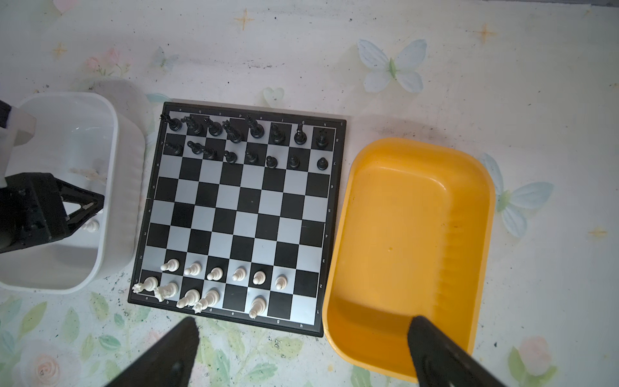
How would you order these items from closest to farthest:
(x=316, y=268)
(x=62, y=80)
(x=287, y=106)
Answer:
(x=316, y=268) < (x=287, y=106) < (x=62, y=80)

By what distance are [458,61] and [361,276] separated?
1.106ft

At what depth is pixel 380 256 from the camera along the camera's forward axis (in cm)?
30.6

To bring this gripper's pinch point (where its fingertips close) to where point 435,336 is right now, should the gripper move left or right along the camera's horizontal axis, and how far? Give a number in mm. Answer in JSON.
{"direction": "right", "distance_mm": 47}

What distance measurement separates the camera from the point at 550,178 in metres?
0.306

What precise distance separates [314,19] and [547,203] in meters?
0.430

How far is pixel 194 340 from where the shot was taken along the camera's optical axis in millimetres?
88

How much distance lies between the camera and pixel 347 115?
333 mm

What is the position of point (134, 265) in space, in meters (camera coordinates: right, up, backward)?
(-0.245, -0.083, -0.315)

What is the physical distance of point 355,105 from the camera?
334 millimetres

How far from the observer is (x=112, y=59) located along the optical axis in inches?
14.56

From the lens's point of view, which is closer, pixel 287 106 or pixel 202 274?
pixel 202 274

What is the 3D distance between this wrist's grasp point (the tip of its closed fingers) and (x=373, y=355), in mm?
213

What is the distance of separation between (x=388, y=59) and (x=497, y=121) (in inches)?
7.09

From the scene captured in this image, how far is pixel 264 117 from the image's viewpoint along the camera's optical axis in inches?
12.74

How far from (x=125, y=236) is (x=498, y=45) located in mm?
609

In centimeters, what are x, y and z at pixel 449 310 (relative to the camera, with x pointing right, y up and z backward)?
(18.5, -12.6, -27.4)

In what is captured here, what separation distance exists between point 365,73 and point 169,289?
411 mm

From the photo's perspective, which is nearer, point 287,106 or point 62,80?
point 287,106

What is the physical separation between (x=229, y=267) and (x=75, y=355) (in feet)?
0.898

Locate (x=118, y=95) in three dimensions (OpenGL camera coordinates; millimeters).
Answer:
(-309, 170, -363)

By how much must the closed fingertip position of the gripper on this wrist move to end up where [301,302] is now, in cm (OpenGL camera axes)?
(-0.1, -7.4, -20.1)

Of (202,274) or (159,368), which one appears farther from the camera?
(202,274)

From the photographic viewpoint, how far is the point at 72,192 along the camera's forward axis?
263 millimetres

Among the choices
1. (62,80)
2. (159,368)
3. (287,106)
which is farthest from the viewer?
(62,80)

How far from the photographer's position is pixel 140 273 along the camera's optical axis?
0.314 m

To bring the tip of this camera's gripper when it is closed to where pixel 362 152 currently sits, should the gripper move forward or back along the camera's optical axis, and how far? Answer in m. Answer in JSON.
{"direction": "forward", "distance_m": 0.164}
